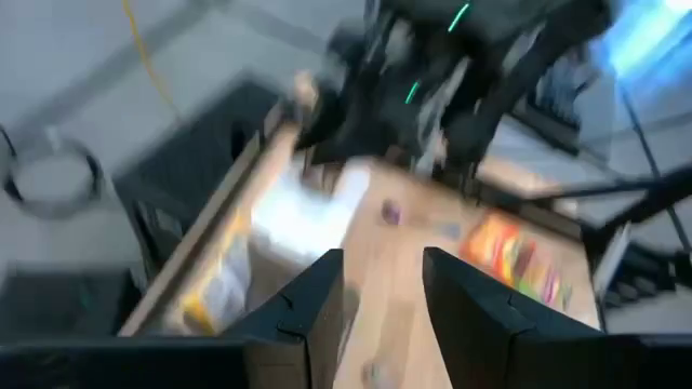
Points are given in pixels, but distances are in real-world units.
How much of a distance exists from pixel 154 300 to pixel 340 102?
35.2cm

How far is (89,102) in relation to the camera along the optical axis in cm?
166.9

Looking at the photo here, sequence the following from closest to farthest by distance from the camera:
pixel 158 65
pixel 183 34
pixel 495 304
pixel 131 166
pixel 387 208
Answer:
1. pixel 495 304
2. pixel 387 208
3. pixel 131 166
4. pixel 158 65
5. pixel 183 34

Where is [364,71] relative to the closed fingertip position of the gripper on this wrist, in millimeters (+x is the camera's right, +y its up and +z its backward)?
(6, 143, -233)

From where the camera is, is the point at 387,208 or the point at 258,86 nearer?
the point at 387,208

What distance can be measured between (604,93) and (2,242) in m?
2.077

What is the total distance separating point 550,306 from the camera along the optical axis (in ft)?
1.974

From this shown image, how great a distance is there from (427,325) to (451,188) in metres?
0.318

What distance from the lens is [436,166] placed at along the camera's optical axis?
766 mm

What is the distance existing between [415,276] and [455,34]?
40.7cm

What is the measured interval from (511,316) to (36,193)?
1758 millimetres

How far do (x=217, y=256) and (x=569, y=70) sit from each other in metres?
1.172

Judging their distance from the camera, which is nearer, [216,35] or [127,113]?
[127,113]

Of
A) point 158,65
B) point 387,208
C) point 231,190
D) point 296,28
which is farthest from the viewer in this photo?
point 296,28

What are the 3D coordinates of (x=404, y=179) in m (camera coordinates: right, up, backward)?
(0.119, 0.038, -0.743)

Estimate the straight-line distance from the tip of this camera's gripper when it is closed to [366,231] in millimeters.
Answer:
531

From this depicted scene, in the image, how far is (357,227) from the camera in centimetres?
63.8

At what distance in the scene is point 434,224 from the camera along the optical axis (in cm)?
69.5

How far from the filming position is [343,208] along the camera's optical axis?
64.9 centimetres

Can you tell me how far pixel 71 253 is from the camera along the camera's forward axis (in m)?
1.253

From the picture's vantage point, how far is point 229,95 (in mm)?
1116

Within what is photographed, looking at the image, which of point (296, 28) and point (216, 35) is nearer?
point (216, 35)

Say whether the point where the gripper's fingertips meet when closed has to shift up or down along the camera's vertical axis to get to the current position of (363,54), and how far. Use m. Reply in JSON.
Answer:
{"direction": "up", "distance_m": 0.152}

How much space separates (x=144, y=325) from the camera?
1.439 ft

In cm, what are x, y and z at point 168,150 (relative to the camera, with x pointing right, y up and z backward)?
(-48.7, 12.7, -93.8)

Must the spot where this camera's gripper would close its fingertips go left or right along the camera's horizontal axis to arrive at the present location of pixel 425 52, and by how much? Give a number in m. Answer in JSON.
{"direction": "right", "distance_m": 0.066}

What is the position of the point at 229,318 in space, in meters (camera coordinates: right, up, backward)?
(-0.155, -0.157, -0.455)
